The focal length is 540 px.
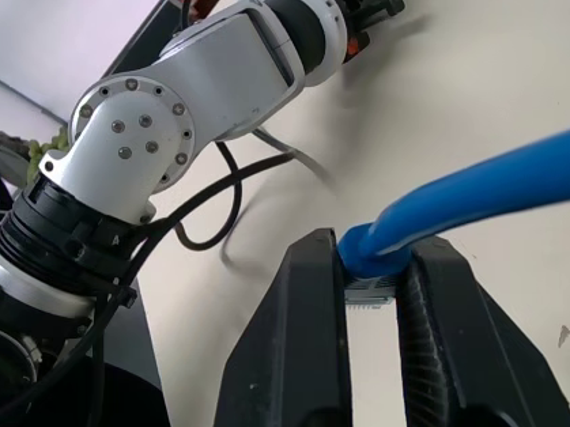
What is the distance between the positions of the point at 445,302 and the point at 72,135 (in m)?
0.216

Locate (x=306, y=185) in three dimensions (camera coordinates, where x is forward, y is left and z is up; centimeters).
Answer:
(31.2, -1.3, 1.6)

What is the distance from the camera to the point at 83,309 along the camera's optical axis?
262 mm

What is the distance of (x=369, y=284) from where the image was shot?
0.282 feet

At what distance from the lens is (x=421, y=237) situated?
0.220 feet

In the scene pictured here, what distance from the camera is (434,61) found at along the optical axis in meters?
0.285

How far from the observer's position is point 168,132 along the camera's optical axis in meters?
0.251

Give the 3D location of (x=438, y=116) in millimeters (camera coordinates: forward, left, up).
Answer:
(262, -76, 48)

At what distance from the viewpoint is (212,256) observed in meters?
0.344

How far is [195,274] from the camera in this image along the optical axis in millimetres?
348

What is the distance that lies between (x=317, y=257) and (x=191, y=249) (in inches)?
11.62

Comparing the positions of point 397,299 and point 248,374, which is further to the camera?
point 397,299

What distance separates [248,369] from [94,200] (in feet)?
0.660

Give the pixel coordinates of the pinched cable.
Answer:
(559, 161)

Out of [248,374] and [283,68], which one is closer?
[248,374]

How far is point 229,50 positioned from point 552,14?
152 millimetres

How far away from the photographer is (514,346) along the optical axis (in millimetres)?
66
